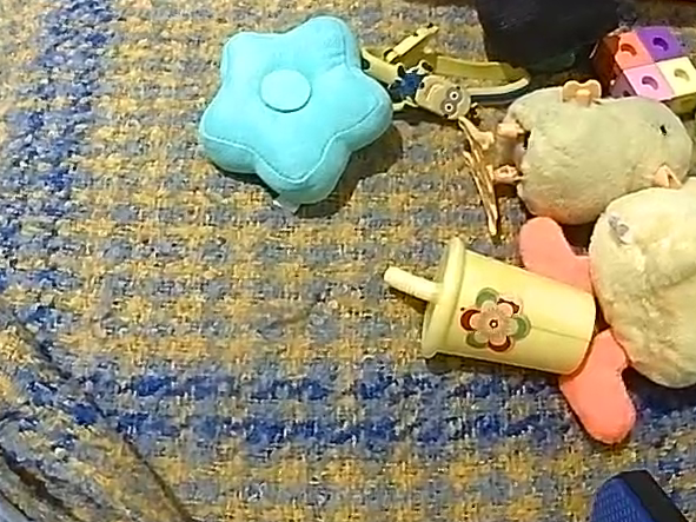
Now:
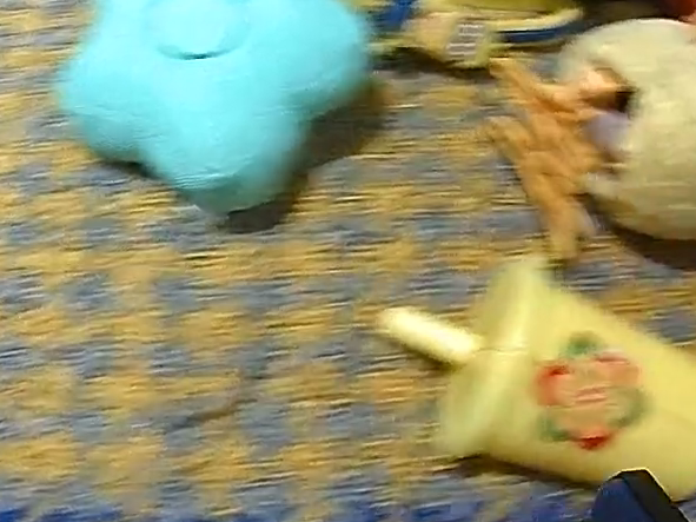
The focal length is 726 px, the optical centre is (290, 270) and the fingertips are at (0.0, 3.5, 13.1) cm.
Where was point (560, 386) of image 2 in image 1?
[475, 319]
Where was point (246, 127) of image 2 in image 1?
[314, 154]
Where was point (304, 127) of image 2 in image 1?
[350, 155]
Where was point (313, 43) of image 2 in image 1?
[356, 104]
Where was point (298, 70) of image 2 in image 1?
[347, 120]
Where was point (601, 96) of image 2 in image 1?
[517, 135]
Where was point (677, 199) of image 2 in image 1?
[557, 197]
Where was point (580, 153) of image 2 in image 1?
[508, 171]
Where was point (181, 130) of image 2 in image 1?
[274, 155]
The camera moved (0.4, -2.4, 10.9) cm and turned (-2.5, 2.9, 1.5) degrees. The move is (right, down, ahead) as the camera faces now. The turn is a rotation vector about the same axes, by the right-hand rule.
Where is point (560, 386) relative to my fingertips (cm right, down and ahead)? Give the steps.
Same point in image 1: (475, 319)
Lens distortion: too large to triangulate
Depth by eye: about 11.8 cm
Right of the camera: about 4.7 cm
Down from the camera: about 2.0 cm
Offset = (right, down, depth) - fingertips = (4.7, 2.0, 11.8) - (0.0, 3.5, 13.1) = (4.7, -1.5, -1.3) cm
Between the fingers? maybe
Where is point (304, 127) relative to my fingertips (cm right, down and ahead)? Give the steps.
Same point in image 1: (350, 155)
Lens distortion: small
Corrected for the turn = (350, 155) rotated by (2.5, -2.9, -1.5) degrees = (310, 122)
Parallax in x = 310 - 304 = 6 px, too small to triangulate
Depth by eye: about 16.3 cm
Right of the camera = (x - centre x) * depth / focal length = (304 - 290) * 16.3 / 726 = 0.3 cm
Down from the camera = (y - centre y) * depth / focal length = (127 - 270) * 16.3 / 726 = -3.2 cm
Offset = (right, down, depth) - fingertips = (0.3, -3.2, 16.3) - (0.0, 3.5, 13.1) = (0.3, -6.7, 3.2) cm
Between the fingers? no
